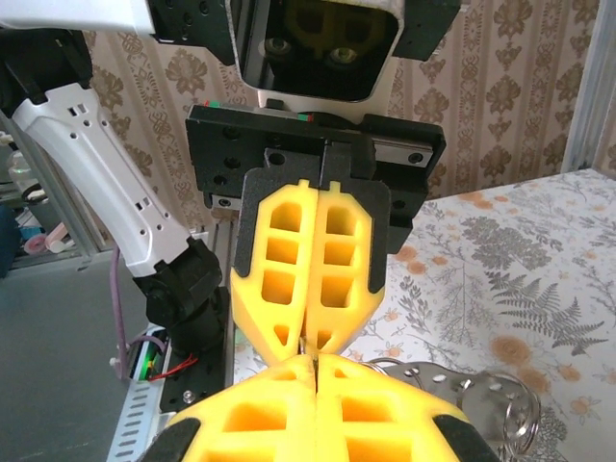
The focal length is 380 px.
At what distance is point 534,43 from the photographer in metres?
0.671

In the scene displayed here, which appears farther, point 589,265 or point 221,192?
point 589,265

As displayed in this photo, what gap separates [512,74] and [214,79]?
545 mm

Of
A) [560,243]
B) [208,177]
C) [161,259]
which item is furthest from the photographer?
[560,243]

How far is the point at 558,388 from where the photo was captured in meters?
0.378

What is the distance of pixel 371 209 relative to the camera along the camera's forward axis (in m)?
0.130

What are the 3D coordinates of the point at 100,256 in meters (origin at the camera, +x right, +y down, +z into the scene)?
(-0.406, 0.050, 0.721)

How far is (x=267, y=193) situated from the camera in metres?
0.128

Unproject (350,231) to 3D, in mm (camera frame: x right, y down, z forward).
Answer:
(14, 0, 131)

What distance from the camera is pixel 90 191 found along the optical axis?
366mm

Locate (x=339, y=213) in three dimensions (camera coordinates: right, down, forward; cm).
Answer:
(1.0, -0.6, 13.0)

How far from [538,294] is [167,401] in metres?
0.479

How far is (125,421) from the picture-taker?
1.380 feet

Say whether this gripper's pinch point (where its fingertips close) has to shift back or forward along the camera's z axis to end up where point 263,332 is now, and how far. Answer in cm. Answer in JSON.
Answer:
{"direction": "forward", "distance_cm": 2.1}

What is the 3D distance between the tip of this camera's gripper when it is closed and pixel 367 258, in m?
0.045

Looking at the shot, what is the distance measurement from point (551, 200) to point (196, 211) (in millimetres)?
662

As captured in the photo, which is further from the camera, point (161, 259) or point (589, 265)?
point (589, 265)

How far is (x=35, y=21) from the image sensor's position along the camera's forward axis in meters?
0.277

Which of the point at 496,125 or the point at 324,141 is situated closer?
the point at 324,141

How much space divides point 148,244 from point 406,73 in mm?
531

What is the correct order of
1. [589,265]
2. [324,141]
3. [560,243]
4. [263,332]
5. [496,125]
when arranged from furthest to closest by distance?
1. [496,125]
2. [560,243]
3. [589,265]
4. [324,141]
5. [263,332]

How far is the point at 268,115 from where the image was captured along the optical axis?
14.2 centimetres

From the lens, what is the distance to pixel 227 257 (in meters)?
0.659

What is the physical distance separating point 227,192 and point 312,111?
52 millimetres

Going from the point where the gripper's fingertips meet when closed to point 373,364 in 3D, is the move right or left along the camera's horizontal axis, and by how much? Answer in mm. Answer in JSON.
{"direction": "right", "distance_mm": 71}

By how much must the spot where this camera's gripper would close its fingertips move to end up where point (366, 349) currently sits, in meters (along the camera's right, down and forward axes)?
(0.066, 0.109, 0.361)

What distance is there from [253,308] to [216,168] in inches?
2.63
